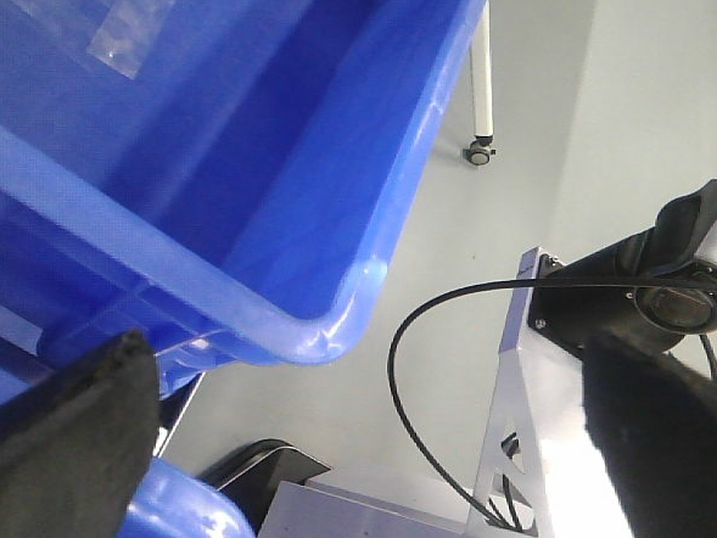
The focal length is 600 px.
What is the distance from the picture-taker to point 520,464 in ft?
1.813

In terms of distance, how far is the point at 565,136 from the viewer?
6.055ft

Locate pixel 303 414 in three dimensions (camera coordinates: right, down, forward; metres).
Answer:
(-0.100, 0.266, 1.118)

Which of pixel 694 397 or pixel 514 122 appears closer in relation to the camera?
pixel 694 397

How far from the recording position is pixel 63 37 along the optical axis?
1.131 feet

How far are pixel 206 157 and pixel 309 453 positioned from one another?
2.710ft

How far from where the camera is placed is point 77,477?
83 mm

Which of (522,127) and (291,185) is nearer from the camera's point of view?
(291,185)

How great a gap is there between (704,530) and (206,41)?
40.8 centimetres

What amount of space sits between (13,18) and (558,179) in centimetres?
163.7

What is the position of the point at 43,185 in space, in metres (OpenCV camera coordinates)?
(-0.087, -0.023, 0.166)

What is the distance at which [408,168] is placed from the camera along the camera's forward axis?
249 mm

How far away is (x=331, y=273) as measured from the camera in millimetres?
228

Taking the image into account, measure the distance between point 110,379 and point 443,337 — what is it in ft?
4.267

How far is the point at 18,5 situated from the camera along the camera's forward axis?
0.332 m

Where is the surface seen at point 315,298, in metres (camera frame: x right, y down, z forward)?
(-0.016, 0.011, 0.224)

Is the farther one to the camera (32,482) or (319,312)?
(319,312)

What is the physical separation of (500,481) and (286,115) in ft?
1.290

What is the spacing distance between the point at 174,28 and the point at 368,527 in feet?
1.998

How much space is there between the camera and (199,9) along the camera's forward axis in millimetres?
411

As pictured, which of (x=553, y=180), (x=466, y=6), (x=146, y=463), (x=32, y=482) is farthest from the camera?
(x=553, y=180)

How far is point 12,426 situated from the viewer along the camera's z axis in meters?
0.074

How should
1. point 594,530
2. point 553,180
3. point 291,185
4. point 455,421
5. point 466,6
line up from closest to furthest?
1. point 466,6
2. point 291,185
3. point 594,530
4. point 455,421
5. point 553,180
